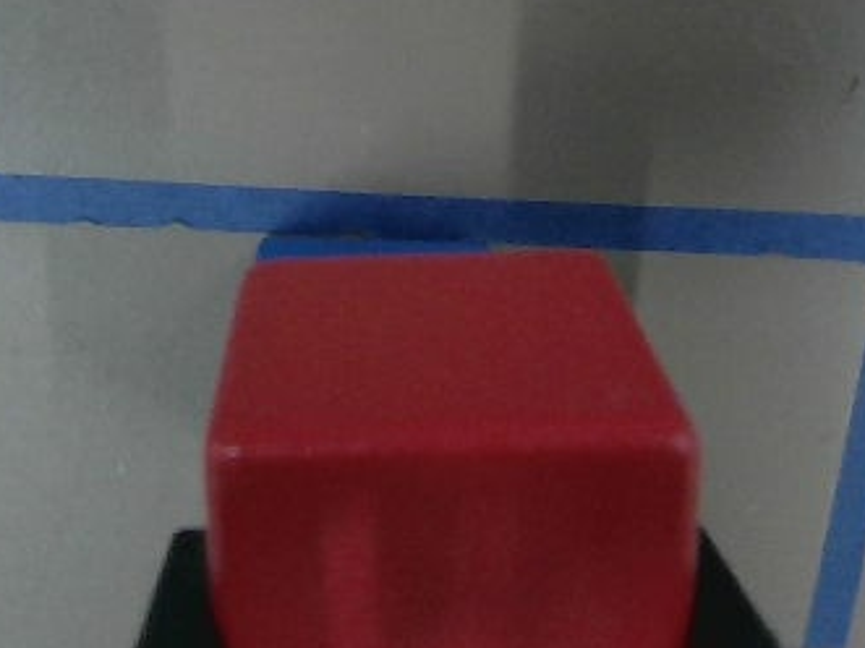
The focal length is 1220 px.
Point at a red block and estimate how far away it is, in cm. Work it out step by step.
Pixel: (453, 461)
Edge pixels: (210, 517), (693, 517)
Size in pixels = 693 - 210 = 483 px
Physical size ≈ 5.0 cm
Depth = focal length * physical size / size in pixels = 1220 * 5.0 / 483 = 12.6 cm
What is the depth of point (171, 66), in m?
0.234
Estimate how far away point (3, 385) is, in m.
0.253
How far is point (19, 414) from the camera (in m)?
0.255
